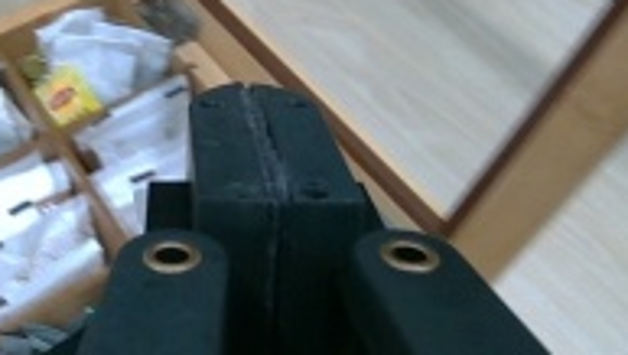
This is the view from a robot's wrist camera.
Which sits further from the lens, the point at (593, 122) or the point at (473, 229)?
(A) the point at (473, 229)
(B) the point at (593, 122)
(A)
From the camera, how far is the point at (50, 298)?
(A) 2.3 inches
(B) 4.7 inches
(C) 9.6 inches
(D) 1.1 inches
(C)
Compute the depth of the point at (245, 258) in camera coordinates.
(A) 1.5 inches
(B) 3.2 inches
(B)
What depth would a depth sensor at the camera report for the point at (340, 14)?
(A) 11.0 inches
(B) 21.9 inches
(C) 43.9 inches
(A)
Would you say the point at (161, 63) sits under 8 inches away from the camera?
(A) Yes
(B) No
(B)
the depth at the point at (128, 115)?
(A) 6.8 inches
(B) 3.9 inches
(C) 11.7 inches
(D) 2.2 inches
(C)
